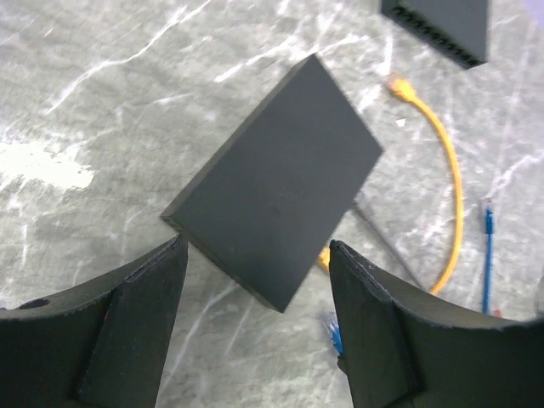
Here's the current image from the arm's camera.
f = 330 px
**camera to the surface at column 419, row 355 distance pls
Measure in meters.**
around 0.061 m

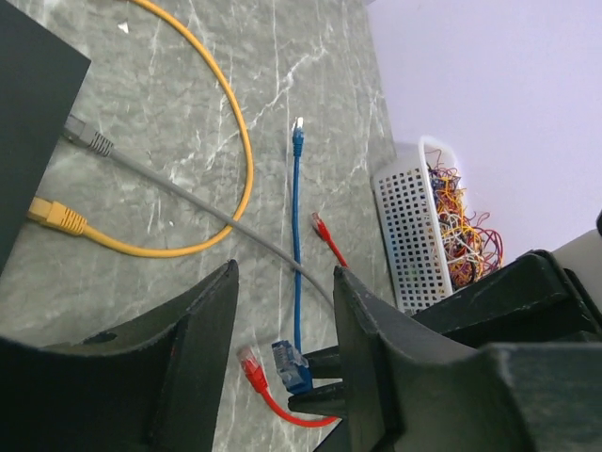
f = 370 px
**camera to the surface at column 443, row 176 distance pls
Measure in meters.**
around 0.686 m

